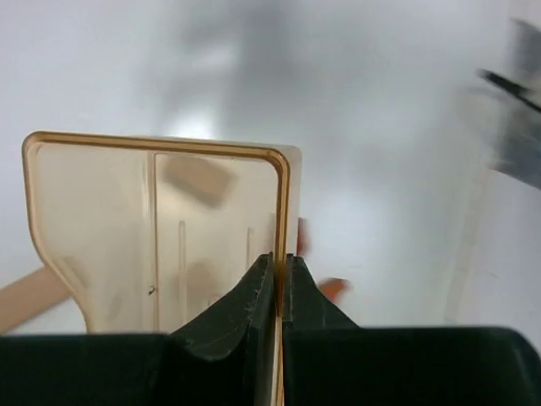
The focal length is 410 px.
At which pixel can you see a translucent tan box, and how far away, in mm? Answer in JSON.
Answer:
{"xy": [159, 233], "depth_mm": 187}

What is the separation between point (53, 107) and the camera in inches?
14.37

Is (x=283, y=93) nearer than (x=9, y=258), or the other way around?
(x=9, y=258)

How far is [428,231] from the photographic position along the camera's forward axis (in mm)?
445

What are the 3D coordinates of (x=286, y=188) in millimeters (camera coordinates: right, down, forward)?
(7, -6, 167)

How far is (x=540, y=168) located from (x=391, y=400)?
1.868 feet

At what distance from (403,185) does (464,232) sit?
9.4 centimetres

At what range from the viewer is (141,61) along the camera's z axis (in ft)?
1.271

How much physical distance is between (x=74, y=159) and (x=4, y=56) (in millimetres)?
243

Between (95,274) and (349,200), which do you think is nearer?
(95,274)

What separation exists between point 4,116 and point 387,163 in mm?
358

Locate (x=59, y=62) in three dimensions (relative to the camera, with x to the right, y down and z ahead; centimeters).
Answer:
(-18.2, -12.2, 37.0)

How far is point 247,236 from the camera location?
182mm

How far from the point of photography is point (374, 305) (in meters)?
0.419

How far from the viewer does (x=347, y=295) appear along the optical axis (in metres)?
0.413

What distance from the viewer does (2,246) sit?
13.55 inches

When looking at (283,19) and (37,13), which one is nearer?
(37,13)

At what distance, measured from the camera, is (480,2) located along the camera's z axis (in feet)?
1.641
